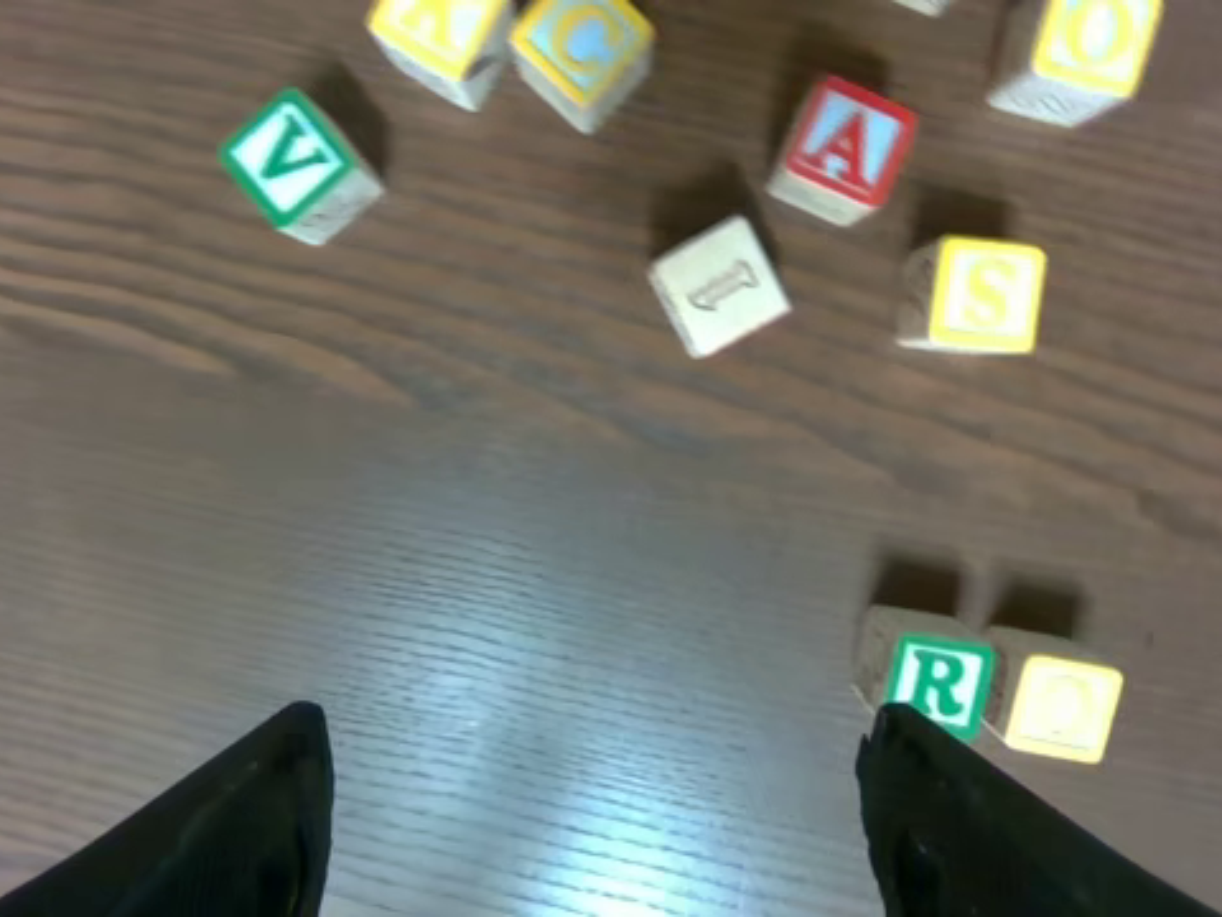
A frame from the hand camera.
1. For a two-finger grasp, how wide is the pale unlettered cube seen at 716,284? A rough figure will do.
approximately 0.03 m
2. Depth to the pale block seen at 1078,42, please. A rough figure will do.
approximately 0.23 m
3. I'd like the distance from the camera to the pale unlettered cube seen at 716,284. A rough figure will do.
approximately 0.24 m
